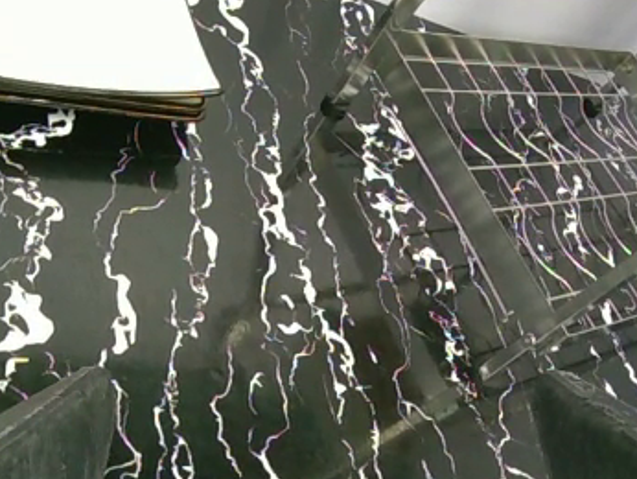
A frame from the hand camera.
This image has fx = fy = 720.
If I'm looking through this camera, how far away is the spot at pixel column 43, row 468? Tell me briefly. Approximately 10.7 cm.
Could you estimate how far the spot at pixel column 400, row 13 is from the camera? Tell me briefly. Approximately 53.7 cm.
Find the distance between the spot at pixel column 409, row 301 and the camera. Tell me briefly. Roughly 53.3 cm.
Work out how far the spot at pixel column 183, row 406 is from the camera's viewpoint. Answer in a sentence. The spot at pixel column 183, row 406 sits about 40.5 cm away.
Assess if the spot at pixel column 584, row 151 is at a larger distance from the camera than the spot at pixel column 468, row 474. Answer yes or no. Yes.
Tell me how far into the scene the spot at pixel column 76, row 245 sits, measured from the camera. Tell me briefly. Roughly 43.4 cm.
